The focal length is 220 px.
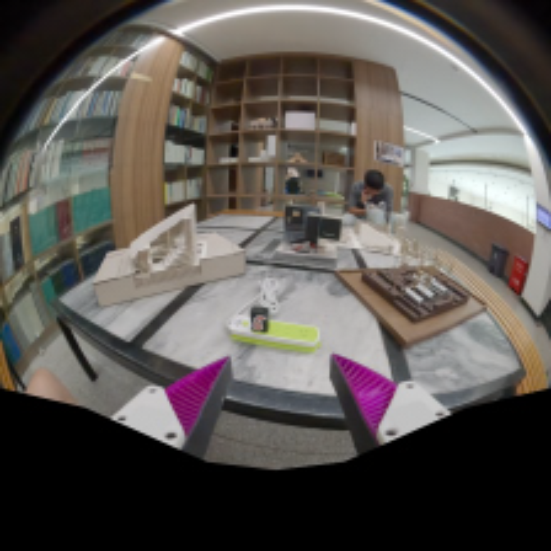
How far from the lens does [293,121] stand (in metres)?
2.52

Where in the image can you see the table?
(456, 350)

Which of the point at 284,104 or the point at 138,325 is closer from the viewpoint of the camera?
the point at 138,325

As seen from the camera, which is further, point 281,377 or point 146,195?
point 146,195

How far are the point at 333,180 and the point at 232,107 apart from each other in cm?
395.4

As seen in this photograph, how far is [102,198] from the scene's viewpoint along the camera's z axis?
148.3 centimetres

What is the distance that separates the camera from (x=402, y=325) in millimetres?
504

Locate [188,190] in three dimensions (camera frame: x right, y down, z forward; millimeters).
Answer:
(-1203, -1158, 2621)

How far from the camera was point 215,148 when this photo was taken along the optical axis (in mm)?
3000

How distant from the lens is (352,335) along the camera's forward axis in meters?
0.48

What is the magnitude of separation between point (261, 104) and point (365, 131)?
159.4cm

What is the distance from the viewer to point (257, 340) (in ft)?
1.47

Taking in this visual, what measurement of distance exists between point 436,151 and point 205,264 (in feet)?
26.50

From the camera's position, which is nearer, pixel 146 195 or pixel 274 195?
pixel 146 195

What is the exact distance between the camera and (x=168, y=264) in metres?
0.62

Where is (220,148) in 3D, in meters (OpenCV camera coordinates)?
(-0.958, -2.169, 3.153)

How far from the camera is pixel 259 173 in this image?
10.928 ft

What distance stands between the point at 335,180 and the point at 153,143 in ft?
17.18

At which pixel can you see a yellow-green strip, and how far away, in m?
(279,335), 0.442 m
